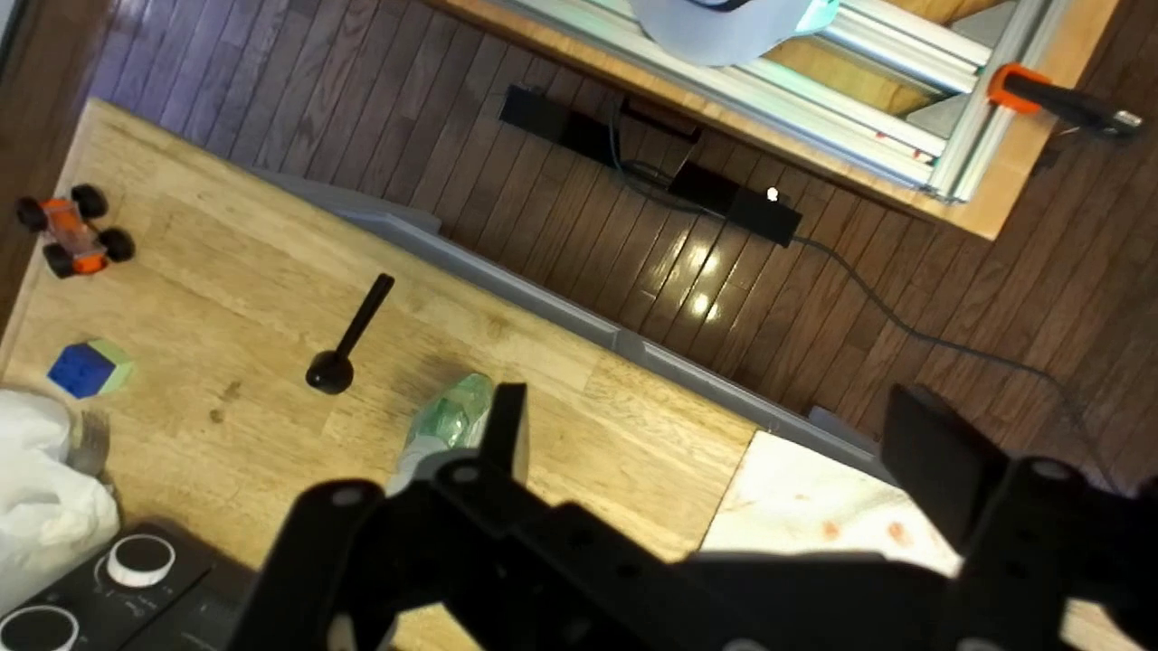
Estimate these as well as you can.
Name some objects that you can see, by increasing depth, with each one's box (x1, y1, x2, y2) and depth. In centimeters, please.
green plastic bottle: [386, 373, 494, 495], 44.5 cm
orange and black clamp: [988, 63, 1144, 139], 49.7 cm
black device with knobs: [0, 523, 253, 651], 50.6 cm
white plastic bag: [0, 390, 119, 615], 51.8 cm
orange toy car: [15, 184, 135, 278], 52.2 cm
black device with knobs: [306, 273, 394, 394], 54.3 cm
blue and green block: [48, 339, 133, 399], 54.6 cm
black power strip: [499, 85, 802, 247], 126.5 cm

